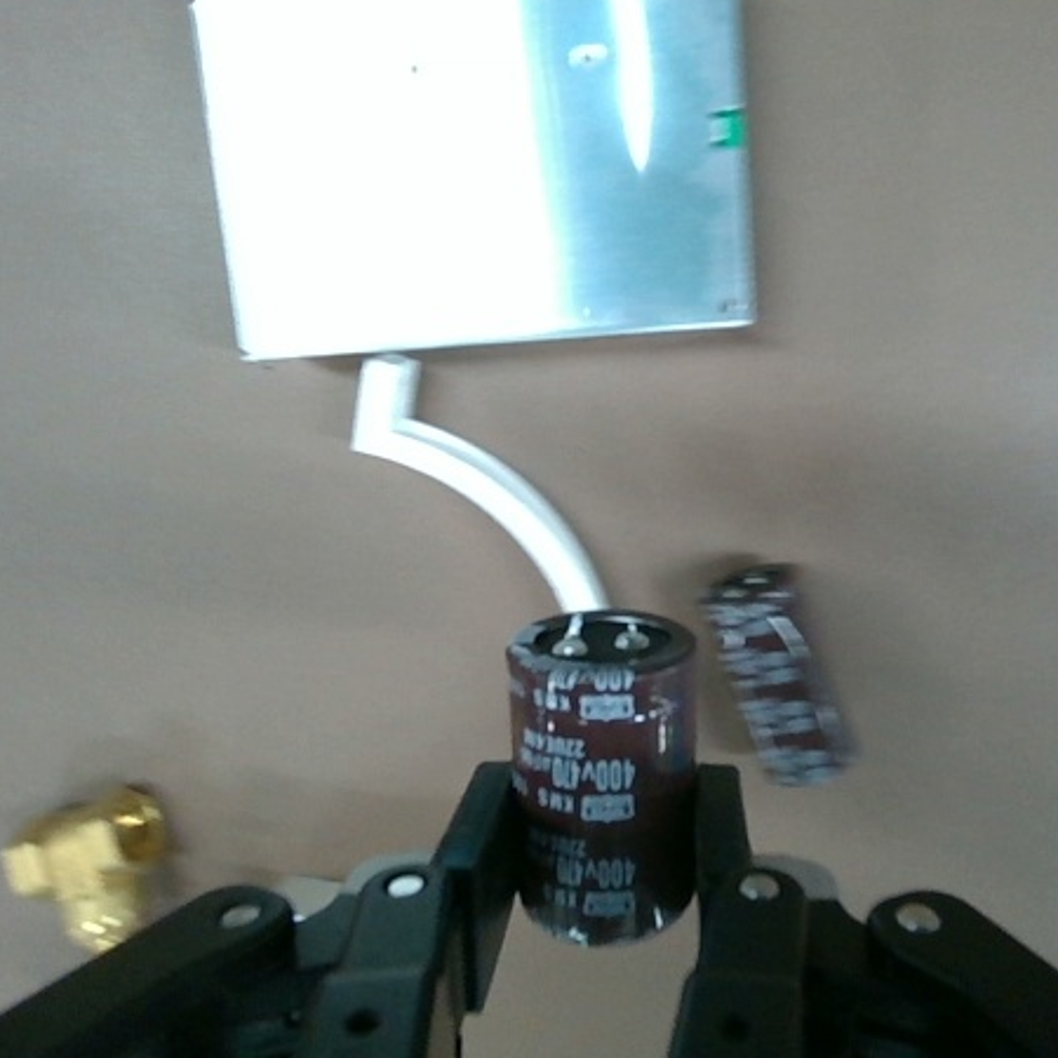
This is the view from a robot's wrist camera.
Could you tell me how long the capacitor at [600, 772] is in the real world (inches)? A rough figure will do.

2 in

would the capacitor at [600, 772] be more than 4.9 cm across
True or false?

False

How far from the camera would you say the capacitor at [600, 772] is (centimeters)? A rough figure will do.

13 cm

